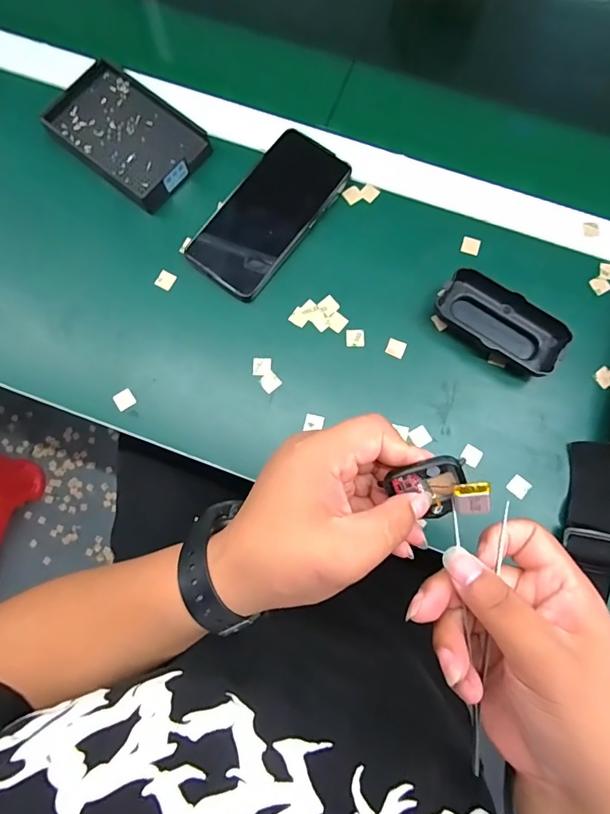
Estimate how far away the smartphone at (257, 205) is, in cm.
40.2
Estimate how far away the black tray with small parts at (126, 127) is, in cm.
41.6
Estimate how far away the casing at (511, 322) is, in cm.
37.8
